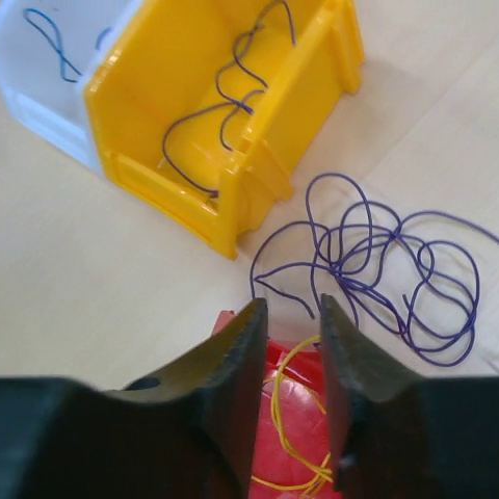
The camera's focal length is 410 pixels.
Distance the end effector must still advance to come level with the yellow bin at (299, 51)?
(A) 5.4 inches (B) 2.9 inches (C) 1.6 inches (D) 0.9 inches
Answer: A
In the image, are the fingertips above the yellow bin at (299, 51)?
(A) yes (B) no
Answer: B
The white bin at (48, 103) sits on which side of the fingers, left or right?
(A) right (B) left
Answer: B
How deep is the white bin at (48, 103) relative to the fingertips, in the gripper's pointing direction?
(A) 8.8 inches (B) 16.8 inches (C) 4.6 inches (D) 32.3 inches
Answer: A
